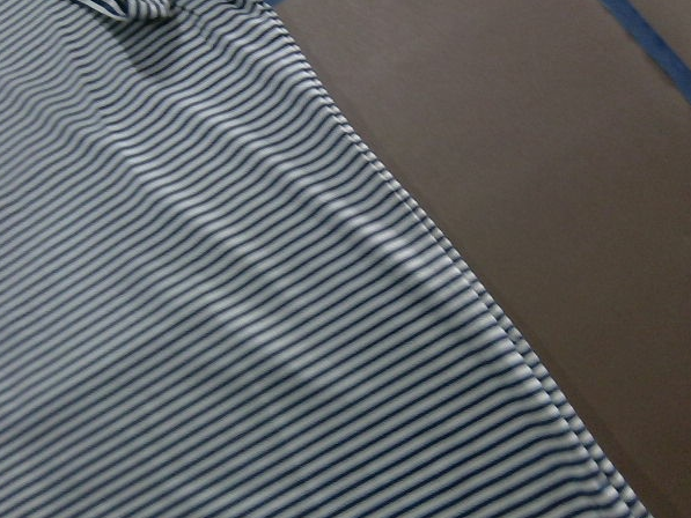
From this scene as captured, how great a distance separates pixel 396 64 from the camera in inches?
10.76

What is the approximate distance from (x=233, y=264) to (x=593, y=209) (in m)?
0.17

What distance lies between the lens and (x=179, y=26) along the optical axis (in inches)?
11.90

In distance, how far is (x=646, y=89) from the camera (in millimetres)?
252

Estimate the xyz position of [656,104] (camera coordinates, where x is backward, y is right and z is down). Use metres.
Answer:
(-0.249, 0.145, -0.072)

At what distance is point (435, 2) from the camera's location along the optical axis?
0.907 feet

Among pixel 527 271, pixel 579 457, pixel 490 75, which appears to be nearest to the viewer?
pixel 579 457

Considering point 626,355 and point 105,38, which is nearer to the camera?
point 626,355

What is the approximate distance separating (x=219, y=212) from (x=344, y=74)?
96mm

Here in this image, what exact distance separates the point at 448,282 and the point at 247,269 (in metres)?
0.10

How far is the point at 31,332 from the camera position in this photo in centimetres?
29.3

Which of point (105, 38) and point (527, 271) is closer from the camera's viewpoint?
point (527, 271)

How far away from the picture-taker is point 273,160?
0.27 meters

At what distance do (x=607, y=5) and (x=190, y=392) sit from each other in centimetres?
28.0

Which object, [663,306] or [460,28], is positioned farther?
[460,28]

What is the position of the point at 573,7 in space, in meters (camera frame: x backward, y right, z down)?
(-0.265, 0.113, -0.125)

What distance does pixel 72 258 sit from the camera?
29.5cm

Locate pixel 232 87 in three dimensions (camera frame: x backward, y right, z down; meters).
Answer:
(-0.287, -0.061, -0.093)

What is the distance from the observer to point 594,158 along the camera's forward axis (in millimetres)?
249

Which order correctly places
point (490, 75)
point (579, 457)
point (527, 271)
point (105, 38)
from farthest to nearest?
point (105, 38) > point (490, 75) > point (527, 271) > point (579, 457)

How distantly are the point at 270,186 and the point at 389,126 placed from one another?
6.7cm

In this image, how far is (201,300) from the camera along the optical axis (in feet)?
0.89

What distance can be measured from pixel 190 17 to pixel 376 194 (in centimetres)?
15.4
